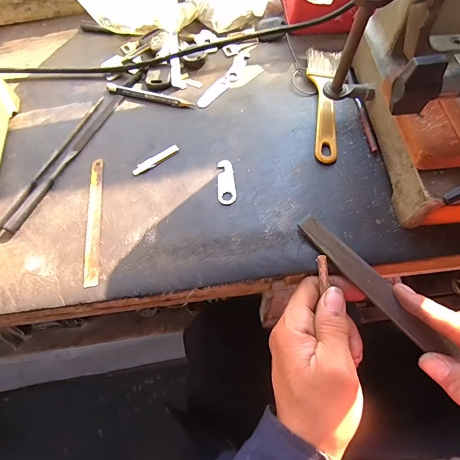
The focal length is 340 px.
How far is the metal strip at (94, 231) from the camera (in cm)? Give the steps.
Opposite edges: (95, 160), (90, 287)
Real size across the view: about 11.2 cm
Size in the image = sqrt((95 - 90)^2 + (287 - 160)^2) = 127 px
Depth = focal length * real size / size in the image = 340 * 11.2 / 127 = 30.0 cm
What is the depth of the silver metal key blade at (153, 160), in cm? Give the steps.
Opposite edges: (132, 173), (179, 147)
Real size across the view: about 5.1 cm
Size in the image = sqrt((179 - 132)^2 + (173 - 147)^2) = 54 px
Depth = focal length * real size / size in the image = 340 * 5.1 / 54 = 32.1 cm
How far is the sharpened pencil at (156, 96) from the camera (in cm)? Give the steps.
Opposite edges: (106, 86), (195, 106)
Real size across the view: about 9.6 cm
Size in the image = sqrt((195 - 106)^2 + (106 - 86)^2) = 91 px
Depth = focal length * real size / size in the image = 340 * 9.6 / 91 = 35.9 cm
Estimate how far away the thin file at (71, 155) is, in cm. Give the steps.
Opposite edges: (117, 96), (6, 232)
Real size across the view: about 16.8 cm
Size in the image = sqrt((117 - 6)^2 + (232 - 96)^2) = 176 px
Depth = focal length * real size / size in the image = 340 * 16.8 / 176 = 32.5 cm
